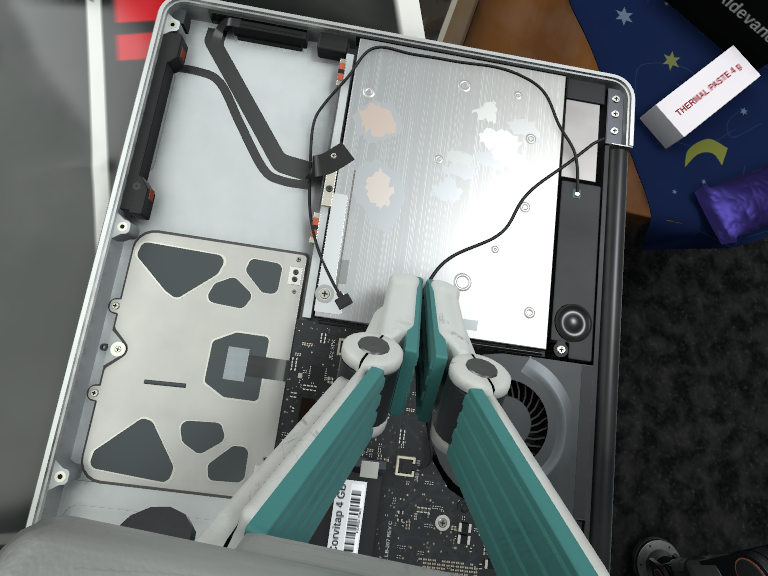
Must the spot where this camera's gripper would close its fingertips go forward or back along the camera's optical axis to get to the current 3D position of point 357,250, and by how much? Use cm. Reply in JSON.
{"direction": "forward", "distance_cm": 2.6}

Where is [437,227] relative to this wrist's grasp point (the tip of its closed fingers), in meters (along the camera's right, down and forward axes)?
(0.011, -0.040, 0.031)

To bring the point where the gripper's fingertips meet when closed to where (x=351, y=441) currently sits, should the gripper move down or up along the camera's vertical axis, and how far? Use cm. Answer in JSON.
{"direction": "down", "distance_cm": 2.2}

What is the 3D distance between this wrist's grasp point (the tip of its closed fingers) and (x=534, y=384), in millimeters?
63

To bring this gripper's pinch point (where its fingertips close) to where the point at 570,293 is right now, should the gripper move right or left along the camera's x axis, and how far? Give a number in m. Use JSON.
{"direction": "right", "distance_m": 0.070}

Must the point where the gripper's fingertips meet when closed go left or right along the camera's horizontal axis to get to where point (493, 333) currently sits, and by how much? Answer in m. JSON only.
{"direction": "right", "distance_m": 0.034}

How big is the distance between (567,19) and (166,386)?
56.7cm

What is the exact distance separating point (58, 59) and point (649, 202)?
517mm

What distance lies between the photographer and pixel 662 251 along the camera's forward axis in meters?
1.048

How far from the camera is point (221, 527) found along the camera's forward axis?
0.075 m

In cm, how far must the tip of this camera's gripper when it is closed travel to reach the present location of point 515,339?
5.2

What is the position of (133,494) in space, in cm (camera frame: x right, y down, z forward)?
(-10.0, 8.2, 18.2)

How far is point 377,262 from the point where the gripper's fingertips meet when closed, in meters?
0.039

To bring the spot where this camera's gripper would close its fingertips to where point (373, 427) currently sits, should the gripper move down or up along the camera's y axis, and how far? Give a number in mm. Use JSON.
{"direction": "down", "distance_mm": 26}

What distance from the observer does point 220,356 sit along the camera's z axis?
0.192 meters

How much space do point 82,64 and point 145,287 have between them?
12.1 cm

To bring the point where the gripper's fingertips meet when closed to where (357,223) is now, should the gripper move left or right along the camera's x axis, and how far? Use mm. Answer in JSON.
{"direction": "left", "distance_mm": 24}

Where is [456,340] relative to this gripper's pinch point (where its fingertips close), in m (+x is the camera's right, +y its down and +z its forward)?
(0.009, 0.003, -0.034)

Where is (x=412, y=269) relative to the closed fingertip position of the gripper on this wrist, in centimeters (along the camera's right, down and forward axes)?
(0.0, -2.1, 2.7)

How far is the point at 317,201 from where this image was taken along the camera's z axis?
0.209 meters
